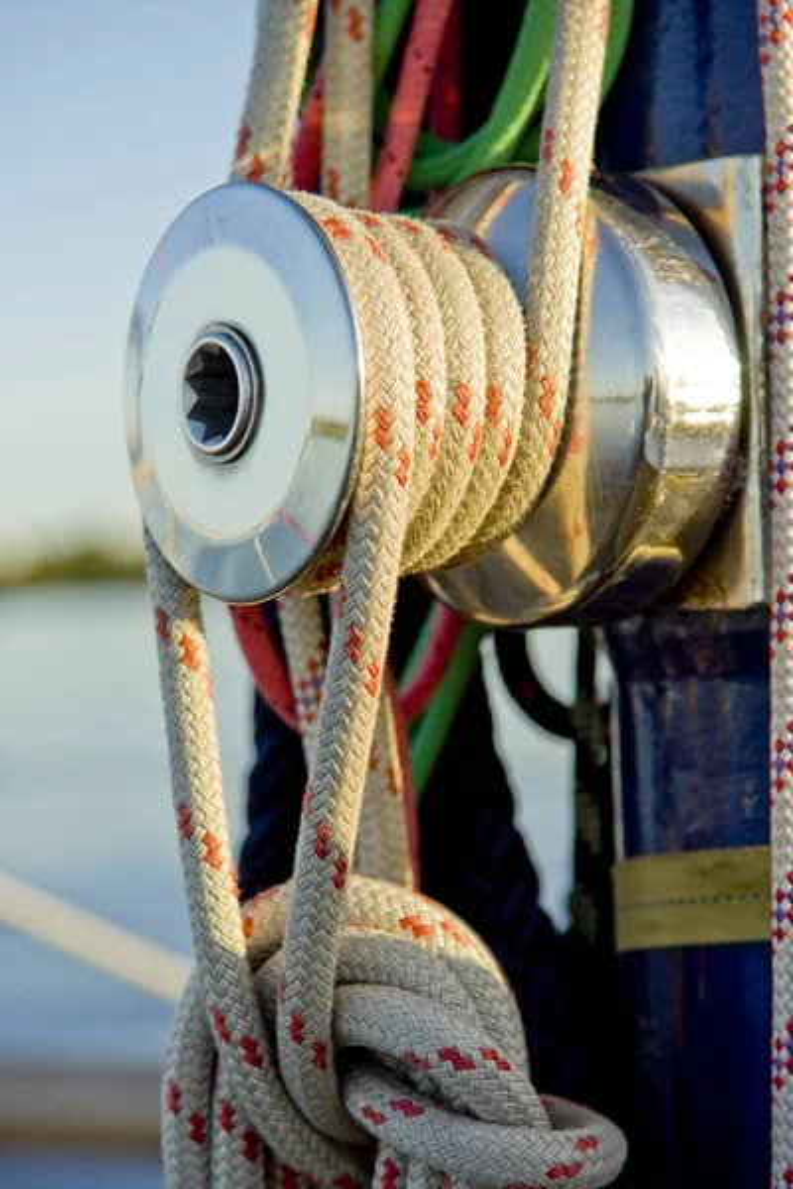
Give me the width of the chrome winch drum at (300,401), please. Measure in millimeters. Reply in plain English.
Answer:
To fit around the chrome winch drum at (300,401), the fingers should spread 100 mm.
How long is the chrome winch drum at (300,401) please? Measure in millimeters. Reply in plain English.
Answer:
The estimated length of the chrome winch drum at (300,401) is 154 mm.
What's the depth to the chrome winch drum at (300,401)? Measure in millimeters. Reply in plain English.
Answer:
Seen from the camera, the chrome winch drum at (300,401) lies at a depth of 707 mm.
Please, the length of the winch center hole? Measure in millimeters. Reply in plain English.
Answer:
Measured end to end, the winch center hole is approximately 30 mm.
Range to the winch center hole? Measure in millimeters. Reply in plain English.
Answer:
The camera sees the winch center hole at a depth of 737 mm.
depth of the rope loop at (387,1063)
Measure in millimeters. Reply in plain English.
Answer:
The depth of the rope loop at (387,1063) is 738 mm.
